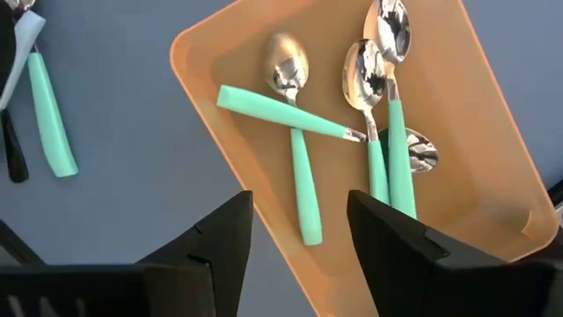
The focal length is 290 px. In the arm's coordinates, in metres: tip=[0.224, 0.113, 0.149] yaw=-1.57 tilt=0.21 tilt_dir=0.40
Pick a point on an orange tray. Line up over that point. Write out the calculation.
Orange tray: at (493, 176)
Spot straight below the gripper: (306, 152)
Error right in the image ~ 0.162 m
Error up in the image ~ -0.020 m
Image right, in the arm's axes = (cos(yaw), sin(yaw)) = (cos(-1.57), sin(-1.57)) = (0.001, -1.000)
Image up, in the arm's axes = (-sin(yaw), cos(yaw)) = (1.000, 0.001)
Move = error right * image right + error up * image up = 0.162 * (0.001, -1.000) + (-0.020) * (1.000, 0.001) = (-0.020, -0.162) m
Goal = tip + move = (0.224, 0.113) + (-0.020, -0.162) = (0.204, -0.049) m
Length of the move = sqrt((-0.020)**2 + (-0.162)**2) = 0.163 m
Lined up to begin with (within 0.02 m)? 0.163 >= 0.02, so no
